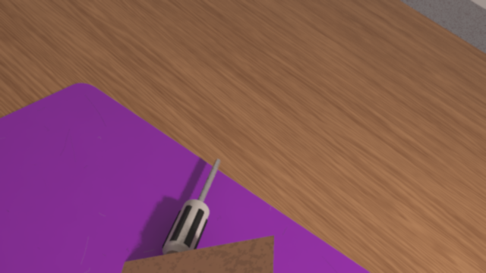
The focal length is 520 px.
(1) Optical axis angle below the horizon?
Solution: 35 deg
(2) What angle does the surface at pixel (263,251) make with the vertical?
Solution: 51 deg
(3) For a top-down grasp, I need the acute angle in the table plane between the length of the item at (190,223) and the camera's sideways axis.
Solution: 77 deg
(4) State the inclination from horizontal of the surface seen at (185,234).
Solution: 8 deg
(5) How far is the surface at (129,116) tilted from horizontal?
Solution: 1 deg
